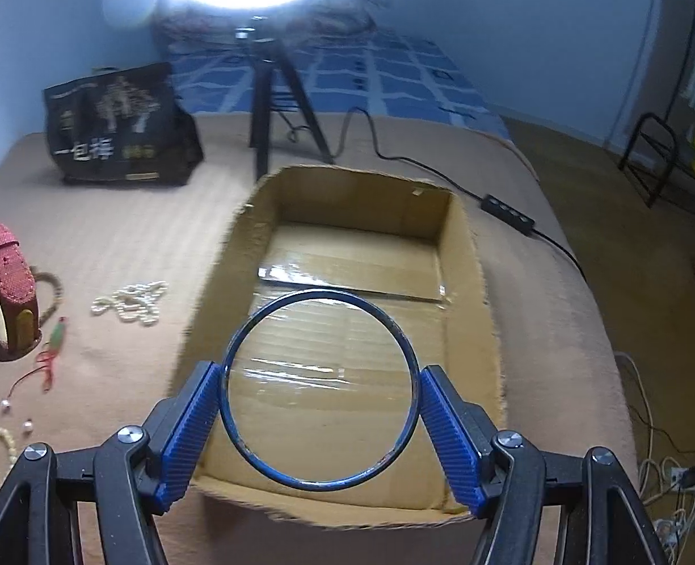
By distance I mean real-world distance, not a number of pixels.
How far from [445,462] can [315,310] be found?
19.6 centimetres

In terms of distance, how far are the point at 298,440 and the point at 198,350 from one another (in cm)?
8.4

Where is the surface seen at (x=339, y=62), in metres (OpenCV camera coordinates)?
(-0.010, -0.587, 0.804)

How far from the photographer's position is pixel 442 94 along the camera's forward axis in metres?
0.702

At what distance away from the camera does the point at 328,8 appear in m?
0.820

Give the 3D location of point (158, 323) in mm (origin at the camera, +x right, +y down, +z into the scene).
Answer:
(-155, 35, 257)

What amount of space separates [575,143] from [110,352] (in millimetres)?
2046

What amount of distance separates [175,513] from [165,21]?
1264 millimetres

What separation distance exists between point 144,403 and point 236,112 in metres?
0.492

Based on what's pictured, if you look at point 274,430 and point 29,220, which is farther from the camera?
point 29,220

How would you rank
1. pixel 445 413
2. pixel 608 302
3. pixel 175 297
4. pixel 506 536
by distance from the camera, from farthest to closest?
pixel 608 302
pixel 175 297
pixel 445 413
pixel 506 536

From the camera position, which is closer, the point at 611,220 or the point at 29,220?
the point at 29,220

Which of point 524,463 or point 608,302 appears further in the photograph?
point 608,302

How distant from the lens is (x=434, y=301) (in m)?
0.288

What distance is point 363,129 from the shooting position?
0.502 m

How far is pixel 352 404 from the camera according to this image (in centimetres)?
22.7

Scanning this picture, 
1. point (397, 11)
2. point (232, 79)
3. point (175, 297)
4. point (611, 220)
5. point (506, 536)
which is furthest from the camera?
point (397, 11)

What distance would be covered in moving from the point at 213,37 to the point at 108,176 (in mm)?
827

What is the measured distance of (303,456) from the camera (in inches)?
7.84

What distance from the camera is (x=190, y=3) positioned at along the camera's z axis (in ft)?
2.471

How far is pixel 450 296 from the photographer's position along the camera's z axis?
280 mm

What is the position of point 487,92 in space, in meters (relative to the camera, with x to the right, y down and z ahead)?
(0.715, -0.927, 1.453)

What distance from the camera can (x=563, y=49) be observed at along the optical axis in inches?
46.47
